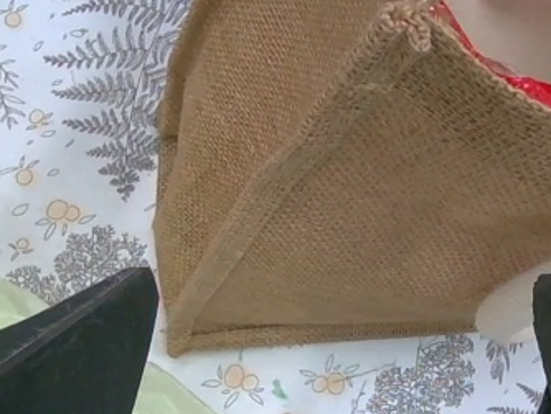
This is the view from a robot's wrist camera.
Okay, the surface at (304,244) versus the surface at (535,66): which one's closer to the camera? Answer: The surface at (304,244)
Estimate the extra distance from the camera to the surface at (172,129) compared with the surface at (188,17). Measure in centimetres. Roughly is fine. Answer: ~6 cm
How far into the scene is the surface at (169,335), counting from the camera in centimetres? Roughly is fine. Answer: ~34 cm
Tell me how far into the scene the surface at (385,157) sits, measured from the camera. Measure in centimetres. Roughly is fine. Answer: ~17 cm
Less than 70 cm between the lens and the surface at (433,398)? Return a boolean. Answer: True
